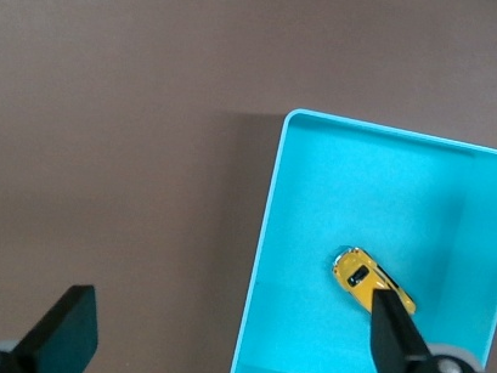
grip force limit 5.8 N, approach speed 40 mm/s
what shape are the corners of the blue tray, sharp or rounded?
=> rounded
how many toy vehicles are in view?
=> just one
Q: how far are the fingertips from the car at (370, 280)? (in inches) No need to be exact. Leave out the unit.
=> 14
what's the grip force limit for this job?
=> 5.8 N
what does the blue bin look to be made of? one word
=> plastic
